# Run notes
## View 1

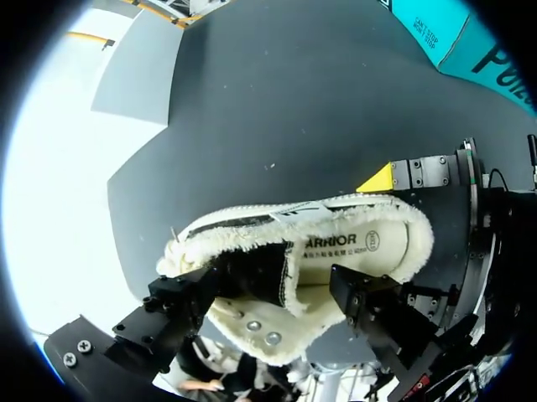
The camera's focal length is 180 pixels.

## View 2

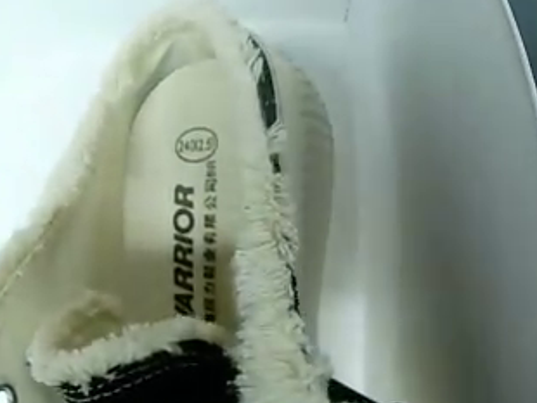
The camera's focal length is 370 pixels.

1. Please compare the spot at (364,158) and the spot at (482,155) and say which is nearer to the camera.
the spot at (482,155)
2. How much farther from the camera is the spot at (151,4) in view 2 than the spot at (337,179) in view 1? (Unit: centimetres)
2.7 cm
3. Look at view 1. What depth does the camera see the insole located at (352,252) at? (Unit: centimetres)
13.2 cm
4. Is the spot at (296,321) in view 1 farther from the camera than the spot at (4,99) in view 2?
no
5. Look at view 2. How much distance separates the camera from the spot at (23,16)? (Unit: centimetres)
16.2 cm
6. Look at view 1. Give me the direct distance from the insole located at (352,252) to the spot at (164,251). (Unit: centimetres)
28.5 cm
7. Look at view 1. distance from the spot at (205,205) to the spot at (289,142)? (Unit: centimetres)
12.4 cm
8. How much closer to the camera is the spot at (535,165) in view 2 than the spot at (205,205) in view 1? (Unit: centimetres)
16.8 cm
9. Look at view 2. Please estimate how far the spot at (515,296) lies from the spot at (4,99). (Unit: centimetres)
29.8 cm
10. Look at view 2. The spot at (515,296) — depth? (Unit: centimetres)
4.5 cm
